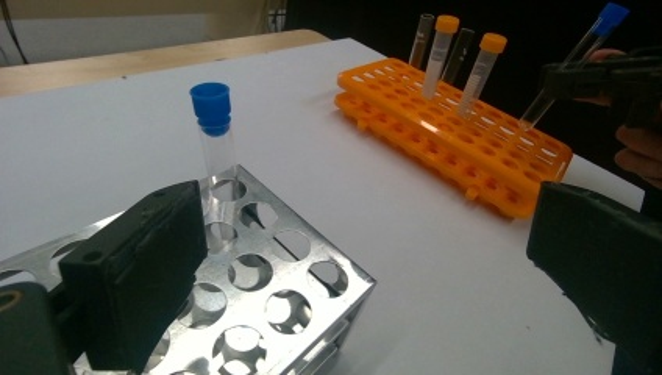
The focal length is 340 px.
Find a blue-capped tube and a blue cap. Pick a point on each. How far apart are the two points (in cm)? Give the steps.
Blue-capped tube: pixel (583, 50), depth: about 29.1 cm
Blue cap: pixel (209, 94), depth: about 14.3 cm
Offset in the image plane: about 28.1 cm
Depth offset = 29.1 - 14.3 = 14.8 cm
Total distance = sqrt(offset in the image plane^2 + depth offset^2) = sqrt(28.1^2 + 14.8^2) = 31.8 cm
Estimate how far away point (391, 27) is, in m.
1.231
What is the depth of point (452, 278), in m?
0.260
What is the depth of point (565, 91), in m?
0.281
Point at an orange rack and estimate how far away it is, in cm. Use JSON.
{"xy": [497, 160], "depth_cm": 30.8}
